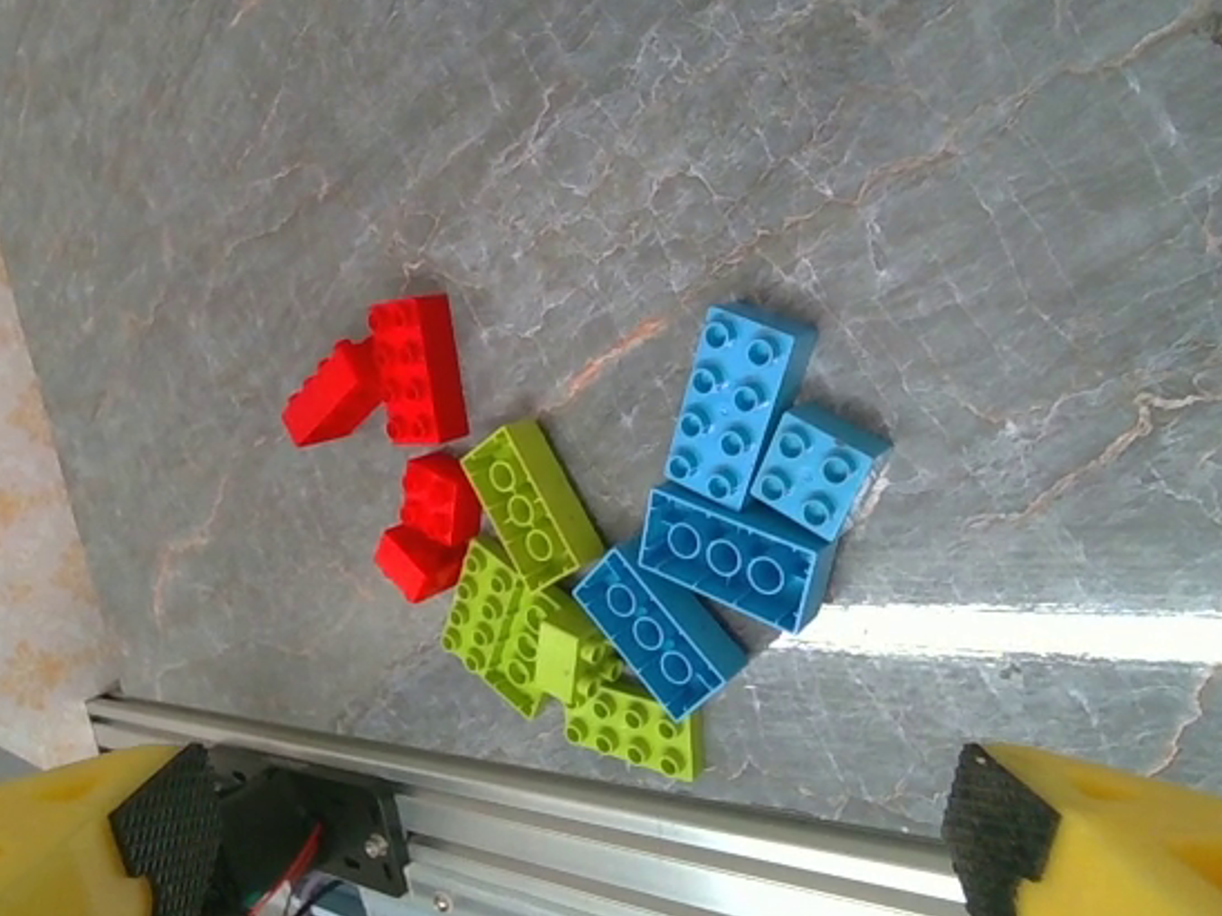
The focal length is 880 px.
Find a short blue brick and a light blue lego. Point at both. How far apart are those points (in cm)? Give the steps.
Short blue brick: pixel (749, 561), depth ≈ 29.7 cm
Light blue lego: pixel (753, 354), depth ≈ 27.8 cm
Offset in the image plane ≈ 6.9 cm
Depth offset = 29.7 − 27.8 = 1.9 cm
Straight-line distance = √(offset in the image plane² + depth offset²) = √(6.9² + 1.9²) = 7.2 cm
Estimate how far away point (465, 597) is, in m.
0.402
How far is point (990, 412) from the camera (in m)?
0.258
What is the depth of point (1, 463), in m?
0.722
